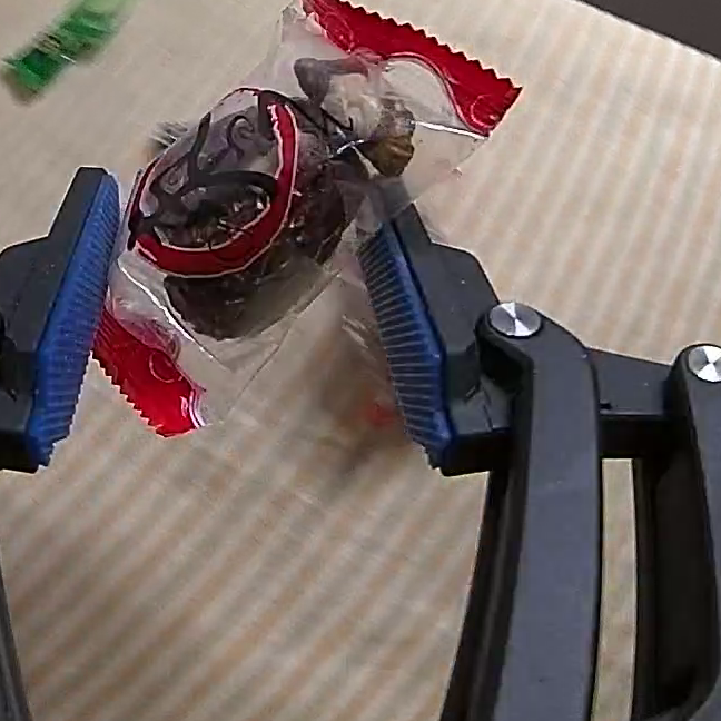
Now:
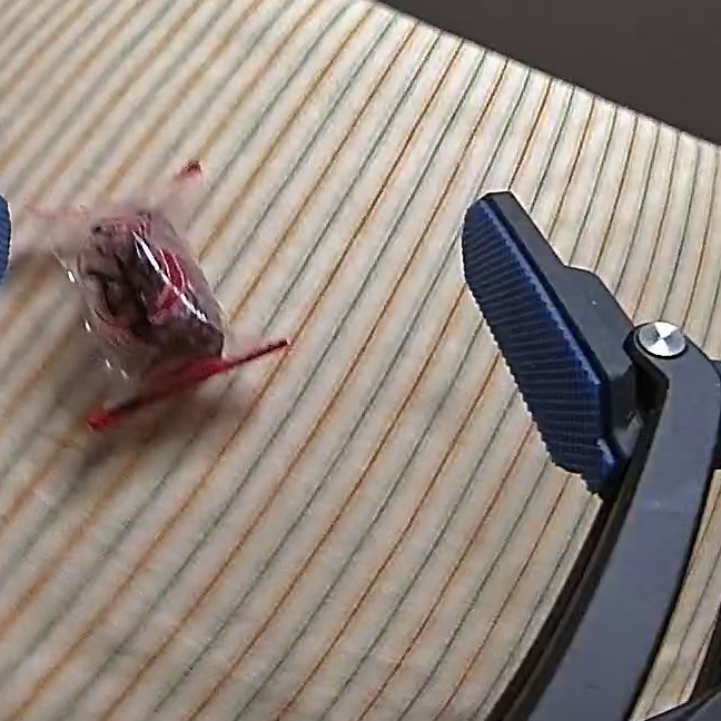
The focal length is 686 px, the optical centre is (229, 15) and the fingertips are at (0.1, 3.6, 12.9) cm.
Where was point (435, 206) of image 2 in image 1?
[659, 195]
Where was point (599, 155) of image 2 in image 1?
out of view
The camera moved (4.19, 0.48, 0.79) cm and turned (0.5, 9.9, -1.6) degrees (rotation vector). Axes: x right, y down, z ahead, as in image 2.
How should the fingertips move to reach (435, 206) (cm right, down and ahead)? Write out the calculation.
Match in image 1: (659, 195)
Lens distortion: too large to triangulate
Depth ≈ 20.3 cm
Right of the camera ≈ 6.5 cm
Down from the camera ≈ 6.0 cm
Offset = (right, down, depth) − fingertips = (6.5, 6.0, 20.3) − (0.1, 3.6, 12.9) = (6.4, 2.4, 7.4) cm
Is that point where the fingertips would close? no
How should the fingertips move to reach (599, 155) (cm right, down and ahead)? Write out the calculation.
Match in image 1: out of view, so can't triangulate
Depth ≈ 20.9 cm
Right of the camera ≈ 12.8 cm
Down from the camera ≈ 4.8 cm
Offset = (right, down, depth) − fingertips = (12.8, 4.8, 20.9) − (0.1, 3.6, 12.9) = (12.7, 1.2, 8.0) cm
Is that point where the fingertips would close? no
